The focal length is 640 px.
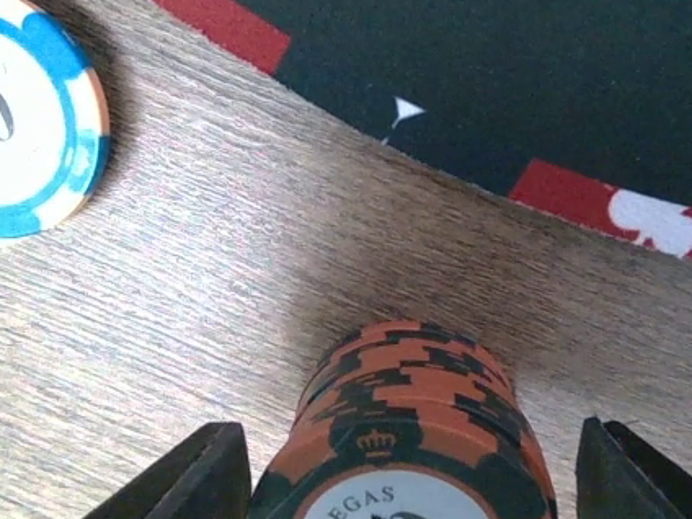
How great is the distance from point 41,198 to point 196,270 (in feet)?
0.089

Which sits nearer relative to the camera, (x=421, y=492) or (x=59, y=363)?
(x=421, y=492)

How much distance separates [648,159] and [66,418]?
116 millimetres

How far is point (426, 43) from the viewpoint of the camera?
0.093 metres

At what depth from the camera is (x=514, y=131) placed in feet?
0.312

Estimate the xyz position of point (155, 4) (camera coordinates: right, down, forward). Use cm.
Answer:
(-2.9, -3.9, 9.7)

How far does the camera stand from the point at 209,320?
0.384ft

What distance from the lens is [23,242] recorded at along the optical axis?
0.117m

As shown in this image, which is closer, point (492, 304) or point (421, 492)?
point (421, 492)

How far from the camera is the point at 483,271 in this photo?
0.106 meters

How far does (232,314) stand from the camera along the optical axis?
11.6cm

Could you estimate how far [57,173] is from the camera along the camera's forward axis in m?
0.105

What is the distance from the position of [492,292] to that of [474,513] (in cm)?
4.0

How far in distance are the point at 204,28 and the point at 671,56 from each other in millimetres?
70

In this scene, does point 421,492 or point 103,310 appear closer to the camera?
point 421,492

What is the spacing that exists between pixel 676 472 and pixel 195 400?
0.084 metres

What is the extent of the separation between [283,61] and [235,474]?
6.1 cm

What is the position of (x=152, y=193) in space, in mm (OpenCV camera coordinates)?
(-32, -11, 110)

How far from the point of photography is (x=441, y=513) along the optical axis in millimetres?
78

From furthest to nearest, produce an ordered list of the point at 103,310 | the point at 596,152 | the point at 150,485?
the point at 103,310 > the point at 596,152 > the point at 150,485

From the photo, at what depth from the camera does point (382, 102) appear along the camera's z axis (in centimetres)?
9.7

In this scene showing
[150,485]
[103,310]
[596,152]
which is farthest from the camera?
[103,310]

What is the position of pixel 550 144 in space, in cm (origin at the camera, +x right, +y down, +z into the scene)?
(3.2, -1.8, 9.5)
